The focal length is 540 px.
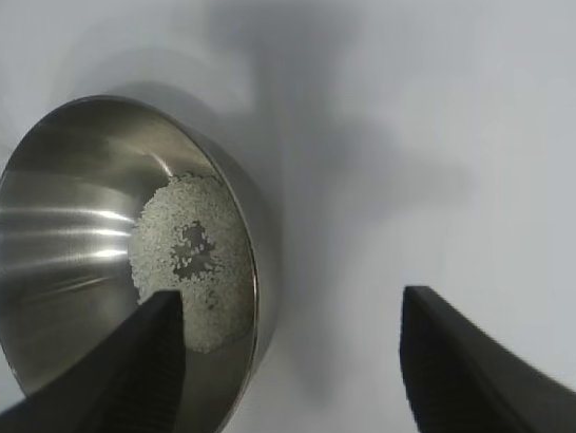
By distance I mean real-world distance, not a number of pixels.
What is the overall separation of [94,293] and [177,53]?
178 millimetres

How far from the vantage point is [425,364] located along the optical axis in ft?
0.347

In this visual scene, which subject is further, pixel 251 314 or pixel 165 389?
pixel 251 314

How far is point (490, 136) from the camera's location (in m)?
0.300

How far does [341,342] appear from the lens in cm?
33.6

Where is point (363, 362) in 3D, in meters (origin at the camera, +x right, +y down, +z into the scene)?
(0.045, 0.087, 0.331)

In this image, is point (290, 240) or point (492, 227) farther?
point (290, 240)

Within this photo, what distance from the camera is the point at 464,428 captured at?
8.8 cm

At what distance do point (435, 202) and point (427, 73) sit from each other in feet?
0.246

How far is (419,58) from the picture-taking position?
0.314 m

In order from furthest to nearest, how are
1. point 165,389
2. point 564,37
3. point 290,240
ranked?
point 290,240 → point 564,37 → point 165,389

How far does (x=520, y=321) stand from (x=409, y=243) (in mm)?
70

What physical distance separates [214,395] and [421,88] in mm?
216

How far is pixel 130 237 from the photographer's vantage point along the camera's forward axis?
0.388m

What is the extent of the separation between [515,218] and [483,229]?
17 millimetres

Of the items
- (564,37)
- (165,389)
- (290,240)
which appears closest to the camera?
(165,389)

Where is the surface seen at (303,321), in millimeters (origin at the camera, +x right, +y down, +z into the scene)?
(10, 66, 346)

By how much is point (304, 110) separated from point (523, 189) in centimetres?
13.7

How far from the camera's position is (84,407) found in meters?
0.075

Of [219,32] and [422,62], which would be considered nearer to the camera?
[422,62]

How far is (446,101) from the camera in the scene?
0.309 meters

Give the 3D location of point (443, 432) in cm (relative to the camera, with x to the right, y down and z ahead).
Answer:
(2.7, 3.8, 9.8)

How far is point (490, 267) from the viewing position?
302 mm
